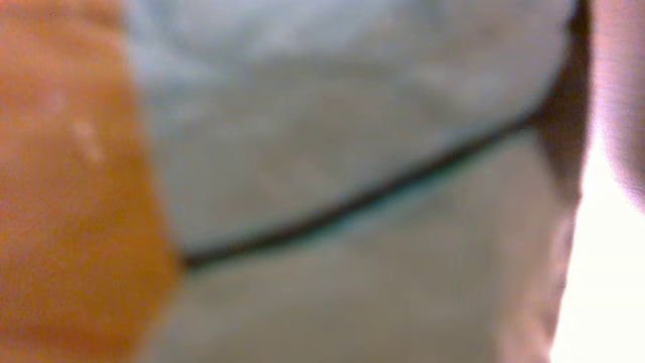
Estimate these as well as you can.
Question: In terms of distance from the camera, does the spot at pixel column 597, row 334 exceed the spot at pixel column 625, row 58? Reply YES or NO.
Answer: YES.

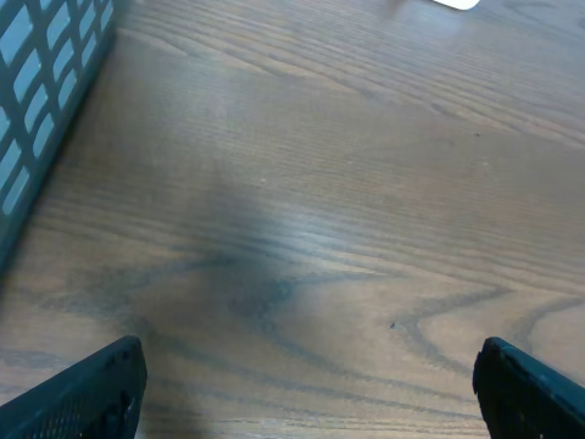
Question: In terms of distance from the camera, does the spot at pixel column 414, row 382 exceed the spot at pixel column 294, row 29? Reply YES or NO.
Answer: NO.

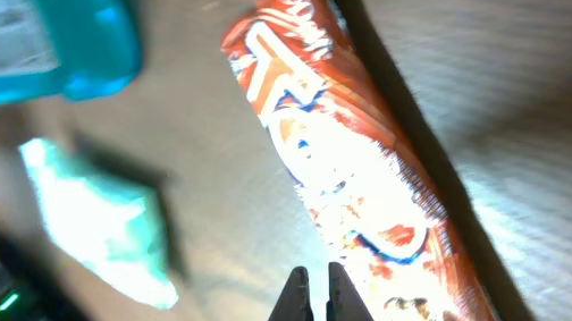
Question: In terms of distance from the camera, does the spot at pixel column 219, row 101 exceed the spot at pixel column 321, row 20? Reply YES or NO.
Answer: YES.

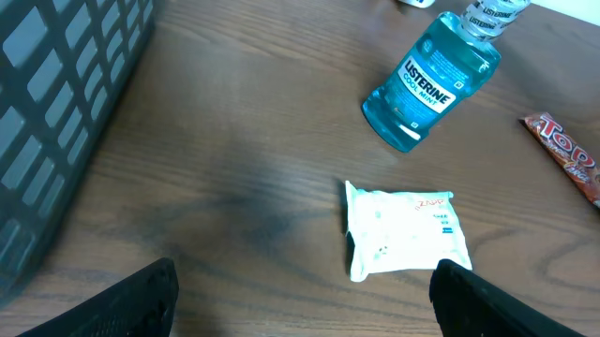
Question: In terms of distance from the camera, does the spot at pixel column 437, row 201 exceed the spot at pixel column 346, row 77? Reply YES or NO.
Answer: NO.

